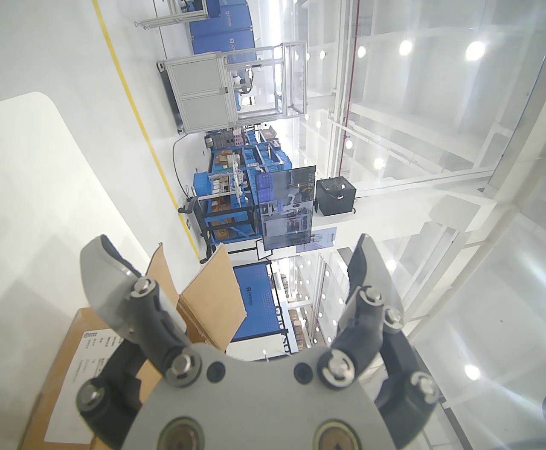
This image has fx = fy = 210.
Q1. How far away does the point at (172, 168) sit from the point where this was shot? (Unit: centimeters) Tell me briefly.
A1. From where the picture was taken, the point at (172, 168) is about 259.9 centimeters away.

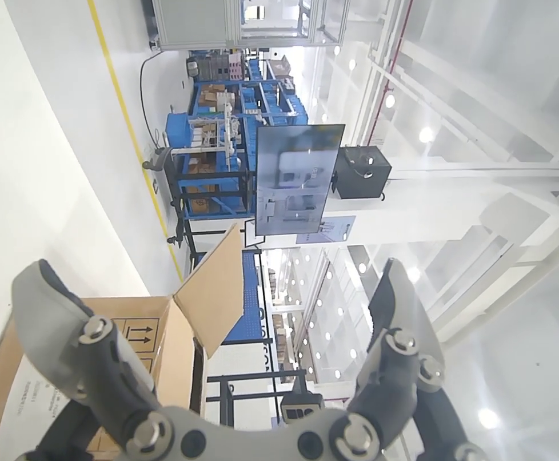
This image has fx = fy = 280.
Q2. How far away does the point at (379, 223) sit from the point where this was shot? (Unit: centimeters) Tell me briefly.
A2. From where the picture was taken, the point at (379, 223) is about 431.2 centimeters away.

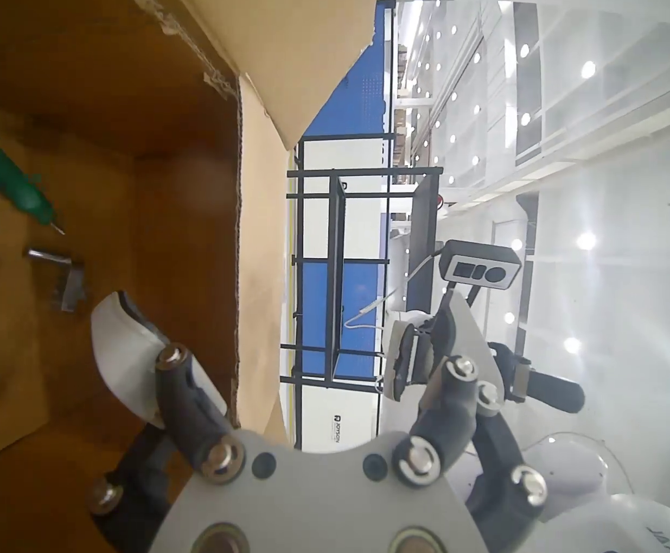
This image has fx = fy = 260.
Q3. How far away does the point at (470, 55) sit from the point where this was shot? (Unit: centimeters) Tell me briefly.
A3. From where the picture was taken, the point at (470, 55) is about 497.2 centimeters away.

